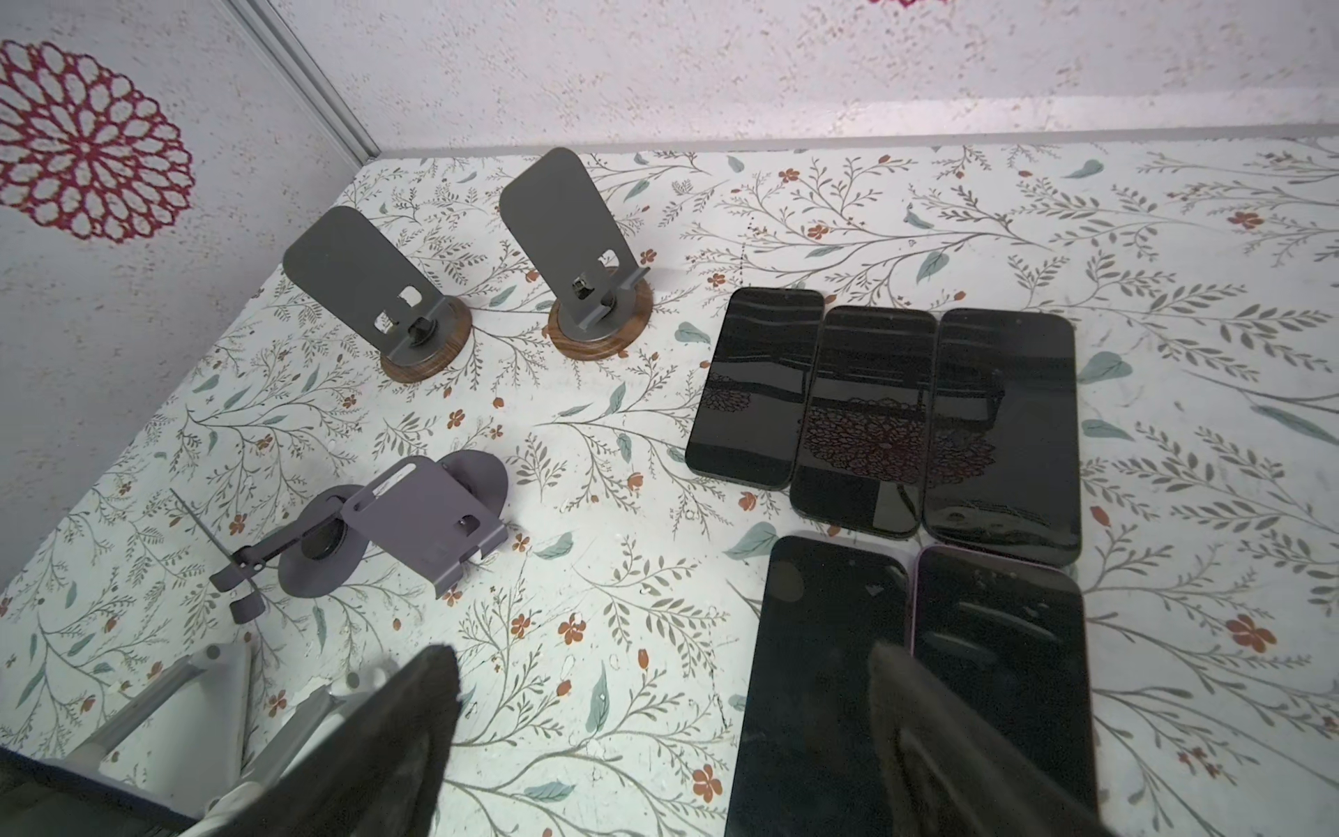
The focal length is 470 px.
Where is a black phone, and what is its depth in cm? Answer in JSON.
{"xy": [997, 612], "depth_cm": 22.7}
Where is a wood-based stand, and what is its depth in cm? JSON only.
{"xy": [579, 350], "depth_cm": 38.3}
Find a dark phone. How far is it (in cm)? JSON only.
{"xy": [862, 443], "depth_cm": 28.6}
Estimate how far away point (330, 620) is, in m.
0.331
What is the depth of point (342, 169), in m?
0.709
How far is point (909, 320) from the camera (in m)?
0.315
